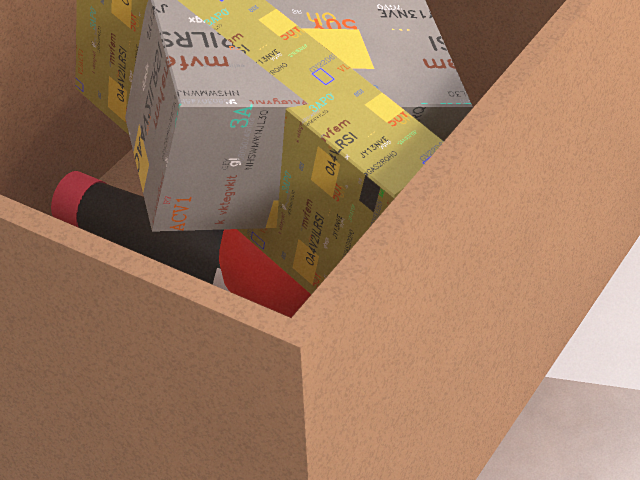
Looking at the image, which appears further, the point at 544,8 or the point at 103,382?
the point at 544,8

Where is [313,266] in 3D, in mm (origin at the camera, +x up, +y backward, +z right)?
(-11, -622, -3)

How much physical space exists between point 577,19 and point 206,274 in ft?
0.789

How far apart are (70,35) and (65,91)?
3.2cm

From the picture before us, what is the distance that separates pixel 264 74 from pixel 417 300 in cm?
10.9

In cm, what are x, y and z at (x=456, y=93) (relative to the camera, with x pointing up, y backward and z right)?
(5.9, -60.2, 5.5)

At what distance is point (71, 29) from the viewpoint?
0.801m

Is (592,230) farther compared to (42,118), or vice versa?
(42,118)

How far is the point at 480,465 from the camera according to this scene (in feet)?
2.317

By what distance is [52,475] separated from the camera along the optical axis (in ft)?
2.053

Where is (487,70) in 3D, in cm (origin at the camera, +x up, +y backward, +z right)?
(10.1, -88.9, 10.0)

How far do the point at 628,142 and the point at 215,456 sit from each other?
0.987 feet

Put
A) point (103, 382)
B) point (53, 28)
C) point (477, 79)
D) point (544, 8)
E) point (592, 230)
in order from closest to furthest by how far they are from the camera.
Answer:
point (103, 382) → point (592, 230) → point (53, 28) → point (544, 8) → point (477, 79)

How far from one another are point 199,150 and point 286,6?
7.8 cm

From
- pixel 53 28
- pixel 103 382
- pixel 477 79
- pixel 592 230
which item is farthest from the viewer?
pixel 477 79

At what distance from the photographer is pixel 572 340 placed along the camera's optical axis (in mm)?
773

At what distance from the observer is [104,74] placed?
661mm

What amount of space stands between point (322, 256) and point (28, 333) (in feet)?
0.410

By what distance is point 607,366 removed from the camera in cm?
75.9

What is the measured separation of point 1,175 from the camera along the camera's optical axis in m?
0.792

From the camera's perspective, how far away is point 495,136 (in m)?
0.564

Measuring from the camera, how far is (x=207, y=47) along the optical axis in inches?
23.06
